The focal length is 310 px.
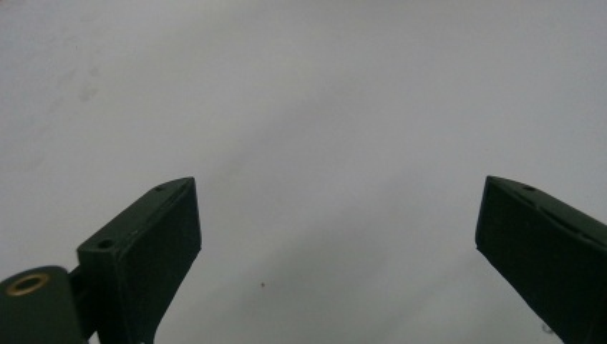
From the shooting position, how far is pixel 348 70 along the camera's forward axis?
18.7 centimetres

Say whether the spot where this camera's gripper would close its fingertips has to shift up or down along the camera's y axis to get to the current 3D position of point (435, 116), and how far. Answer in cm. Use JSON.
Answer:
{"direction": "up", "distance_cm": 3.7}

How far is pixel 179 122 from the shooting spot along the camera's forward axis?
184 millimetres

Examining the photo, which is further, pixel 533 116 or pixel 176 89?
pixel 176 89

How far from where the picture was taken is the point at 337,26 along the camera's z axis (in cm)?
20.8

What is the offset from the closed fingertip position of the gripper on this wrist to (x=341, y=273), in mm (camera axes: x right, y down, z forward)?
(6, 35, 18)

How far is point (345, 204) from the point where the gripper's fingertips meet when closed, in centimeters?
3.5

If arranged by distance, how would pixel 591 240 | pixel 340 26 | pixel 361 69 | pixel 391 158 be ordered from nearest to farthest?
pixel 591 240, pixel 391 158, pixel 361 69, pixel 340 26

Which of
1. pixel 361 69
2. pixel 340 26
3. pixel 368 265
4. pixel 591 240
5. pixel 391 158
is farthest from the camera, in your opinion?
pixel 340 26

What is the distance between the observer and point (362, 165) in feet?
0.508

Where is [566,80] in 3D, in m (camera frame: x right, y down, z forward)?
(0.139, -0.048, 0.163)

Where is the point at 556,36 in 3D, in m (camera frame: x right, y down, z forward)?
(0.147, -0.079, 0.179)

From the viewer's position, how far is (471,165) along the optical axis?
0.484 ft

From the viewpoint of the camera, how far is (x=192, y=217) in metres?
0.090

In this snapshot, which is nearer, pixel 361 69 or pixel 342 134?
pixel 342 134

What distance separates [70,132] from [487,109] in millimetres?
242

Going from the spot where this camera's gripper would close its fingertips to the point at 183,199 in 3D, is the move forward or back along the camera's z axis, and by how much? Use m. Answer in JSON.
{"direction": "back", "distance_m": 0.029}

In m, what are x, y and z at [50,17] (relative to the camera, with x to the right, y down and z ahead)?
(-0.211, -0.129, 0.258)

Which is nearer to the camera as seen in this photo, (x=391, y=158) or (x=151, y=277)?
(x=151, y=277)

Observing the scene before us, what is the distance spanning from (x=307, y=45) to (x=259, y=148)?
0.269 feet

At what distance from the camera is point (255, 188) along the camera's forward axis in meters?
0.156

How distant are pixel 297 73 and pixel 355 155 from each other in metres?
0.069

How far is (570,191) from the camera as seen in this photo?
0.136 metres

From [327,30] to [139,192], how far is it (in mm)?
153

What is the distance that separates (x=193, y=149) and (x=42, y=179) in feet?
0.294

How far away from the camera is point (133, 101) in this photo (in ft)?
0.648

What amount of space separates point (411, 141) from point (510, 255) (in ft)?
0.281
